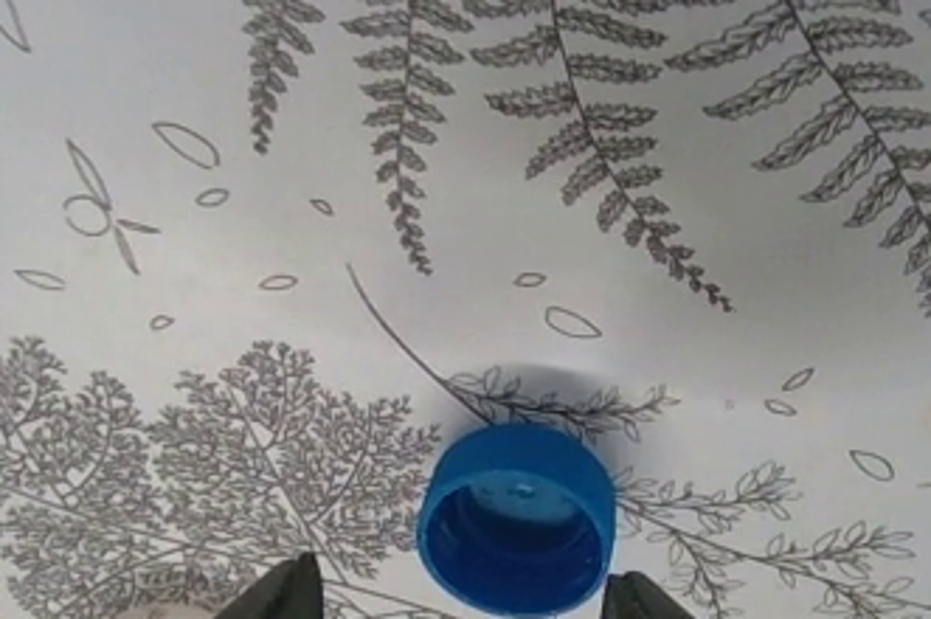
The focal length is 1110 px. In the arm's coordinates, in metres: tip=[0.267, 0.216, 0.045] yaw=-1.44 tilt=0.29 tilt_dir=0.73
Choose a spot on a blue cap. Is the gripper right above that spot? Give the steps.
Blue cap: at (518, 505)
Spot straight below the gripper: (486, 487)
Offset right in the image ≈ 0.004 m
Offset up in the image ≈ -0.010 m
Image right, in the arm's axes = (cos(yaw), sin(yaw)) = (cos(-1.44), sin(-1.44)) = (0.130, -0.991)
Image up, in the arm's axes = (-sin(yaw), cos(yaw)) = (0.991, 0.130)
Move = offset right × image right + offset up × image up = 0.004 × (0.130, -0.991) + (-0.010) × (0.991, 0.130) = (-0.009, -0.005) m
Target = tip + move = (0.267, 0.216) + (-0.009, -0.005) = (0.258, 0.211) m
Length of the move = √((-0.009)² + (-0.005)²) = 0.010 m
Lined up (within 0.02 m)? 0.010 < 0.02, so yes
